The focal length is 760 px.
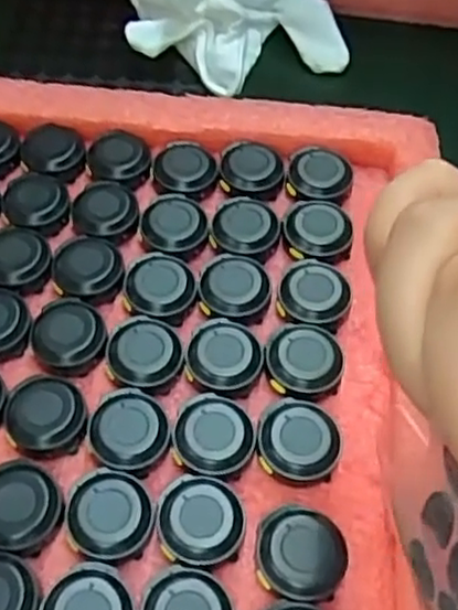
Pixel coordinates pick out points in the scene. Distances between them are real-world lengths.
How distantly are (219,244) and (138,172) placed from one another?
0.176ft

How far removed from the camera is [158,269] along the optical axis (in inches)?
12.18

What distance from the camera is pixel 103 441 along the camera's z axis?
0.882 feet

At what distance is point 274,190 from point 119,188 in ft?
0.228

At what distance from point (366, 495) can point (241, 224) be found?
0.122 metres

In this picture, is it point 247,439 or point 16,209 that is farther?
point 16,209

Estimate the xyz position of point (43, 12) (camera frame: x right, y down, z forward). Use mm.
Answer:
(-109, -172, 439)

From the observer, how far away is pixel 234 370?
286 millimetres

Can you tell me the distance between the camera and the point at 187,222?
323mm

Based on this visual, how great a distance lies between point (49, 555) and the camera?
0.842ft

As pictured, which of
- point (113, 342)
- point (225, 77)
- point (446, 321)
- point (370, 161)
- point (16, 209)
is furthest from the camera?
point (225, 77)

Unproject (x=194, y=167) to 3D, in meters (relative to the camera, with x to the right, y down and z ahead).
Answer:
(-0.015, -0.062, 0.339)

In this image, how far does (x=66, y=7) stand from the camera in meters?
0.442

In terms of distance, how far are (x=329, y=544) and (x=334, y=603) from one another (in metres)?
0.019

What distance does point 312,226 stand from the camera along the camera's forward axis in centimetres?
32.3

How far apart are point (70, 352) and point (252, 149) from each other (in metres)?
0.129

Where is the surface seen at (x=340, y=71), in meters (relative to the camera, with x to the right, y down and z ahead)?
(0.061, -0.128, 0.416)

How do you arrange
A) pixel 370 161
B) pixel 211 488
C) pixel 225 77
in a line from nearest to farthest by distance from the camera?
pixel 211 488 → pixel 370 161 → pixel 225 77

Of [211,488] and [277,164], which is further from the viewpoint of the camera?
[277,164]

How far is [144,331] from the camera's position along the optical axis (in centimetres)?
29.3

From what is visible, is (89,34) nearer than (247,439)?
No

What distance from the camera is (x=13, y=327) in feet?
0.965
